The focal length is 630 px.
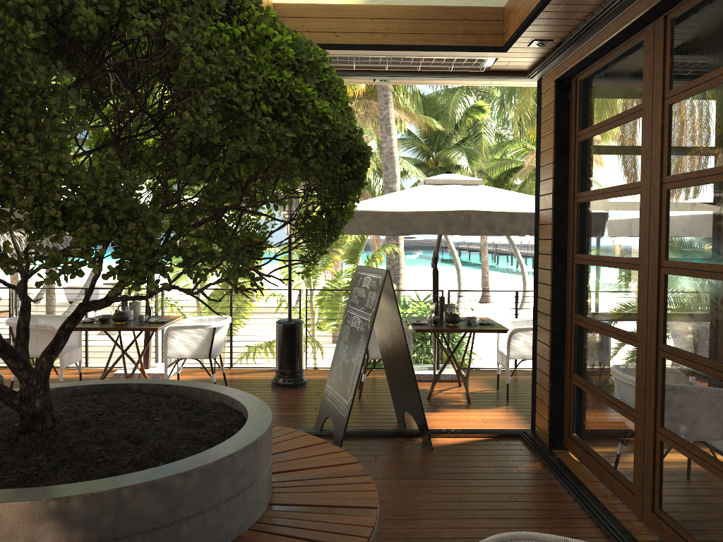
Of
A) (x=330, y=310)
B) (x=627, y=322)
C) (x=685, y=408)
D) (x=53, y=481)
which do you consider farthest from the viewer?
(x=330, y=310)

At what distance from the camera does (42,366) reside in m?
2.47

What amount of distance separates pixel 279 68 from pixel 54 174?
759 millimetres

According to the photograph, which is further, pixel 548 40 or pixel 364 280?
pixel 364 280

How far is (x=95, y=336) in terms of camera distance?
22.7 m

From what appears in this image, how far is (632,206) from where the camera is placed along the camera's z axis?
376 cm

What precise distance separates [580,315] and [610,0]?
7.11 feet

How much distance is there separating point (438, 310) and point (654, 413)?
4.04 meters

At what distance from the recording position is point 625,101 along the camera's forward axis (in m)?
3.86

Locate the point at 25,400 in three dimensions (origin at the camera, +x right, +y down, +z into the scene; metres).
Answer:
(-1.34, 0.56, 2.50)

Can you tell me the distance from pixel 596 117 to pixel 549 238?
99 centimetres

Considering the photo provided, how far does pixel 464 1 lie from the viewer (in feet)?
15.1

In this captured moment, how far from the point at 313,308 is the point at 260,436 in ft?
37.4

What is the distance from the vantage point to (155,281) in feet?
5.61

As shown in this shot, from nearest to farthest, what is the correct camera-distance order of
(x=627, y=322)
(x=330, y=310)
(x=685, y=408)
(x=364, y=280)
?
1. (x=685, y=408)
2. (x=627, y=322)
3. (x=364, y=280)
4. (x=330, y=310)

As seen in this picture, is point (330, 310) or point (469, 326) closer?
point (469, 326)

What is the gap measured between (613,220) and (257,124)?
3032mm

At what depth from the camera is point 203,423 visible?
8.95ft

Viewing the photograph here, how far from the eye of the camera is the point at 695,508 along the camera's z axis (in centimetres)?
306

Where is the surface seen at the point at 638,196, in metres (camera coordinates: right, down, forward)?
(1.63, -0.37, 3.68)

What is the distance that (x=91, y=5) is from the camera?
151cm

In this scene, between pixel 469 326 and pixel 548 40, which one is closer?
pixel 548 40

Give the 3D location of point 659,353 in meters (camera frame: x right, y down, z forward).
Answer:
(1.62, 0.51, 3.40)
